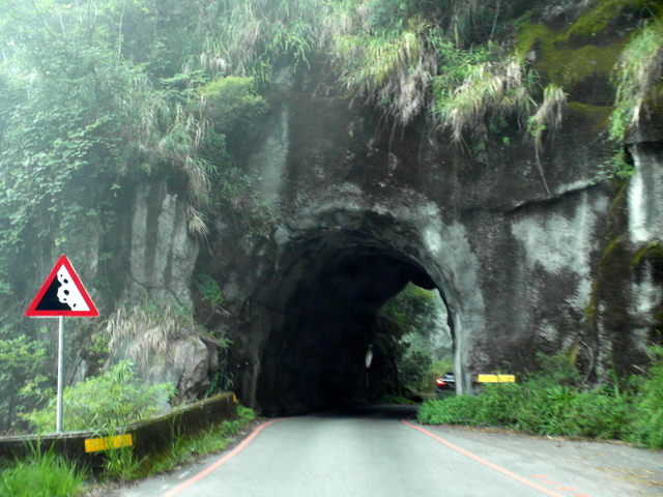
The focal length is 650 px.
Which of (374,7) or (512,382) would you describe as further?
(374,7)

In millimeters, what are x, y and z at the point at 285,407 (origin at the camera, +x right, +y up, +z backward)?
(-1527, -5269, -21594)

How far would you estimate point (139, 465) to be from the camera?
7.51m

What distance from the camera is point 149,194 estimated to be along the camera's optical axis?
658 inches

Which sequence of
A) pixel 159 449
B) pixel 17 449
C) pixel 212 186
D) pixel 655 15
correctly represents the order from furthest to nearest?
pixel 212 186 > pixel 655 15 > pixel 159 449 > pixel 17 449

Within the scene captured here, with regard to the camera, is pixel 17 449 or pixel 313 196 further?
pixel 313 196

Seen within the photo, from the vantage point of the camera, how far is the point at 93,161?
15.6 metres

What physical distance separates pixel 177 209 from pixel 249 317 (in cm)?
361

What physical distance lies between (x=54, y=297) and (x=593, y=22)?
44.6ft

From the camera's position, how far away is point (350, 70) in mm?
17047

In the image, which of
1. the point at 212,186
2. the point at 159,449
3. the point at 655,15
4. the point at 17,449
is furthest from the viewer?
the point at 212,186

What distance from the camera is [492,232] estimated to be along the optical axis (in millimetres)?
15641

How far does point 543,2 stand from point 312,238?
8.60m

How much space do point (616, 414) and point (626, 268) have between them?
9.15 ft

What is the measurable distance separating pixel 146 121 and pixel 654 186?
447 inches

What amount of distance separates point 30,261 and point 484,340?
11338 mm

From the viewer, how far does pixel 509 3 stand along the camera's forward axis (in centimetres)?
1684

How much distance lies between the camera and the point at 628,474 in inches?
312

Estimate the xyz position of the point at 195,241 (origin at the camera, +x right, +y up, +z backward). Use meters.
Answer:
(-3.56, 0.18, -17.02)

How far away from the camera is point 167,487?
283 inches

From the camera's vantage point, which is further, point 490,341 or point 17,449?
point 490,341

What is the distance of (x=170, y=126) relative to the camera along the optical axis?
16188 millimetres

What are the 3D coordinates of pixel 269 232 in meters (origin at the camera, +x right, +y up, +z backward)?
(-1.66, 0.43, -17.56)
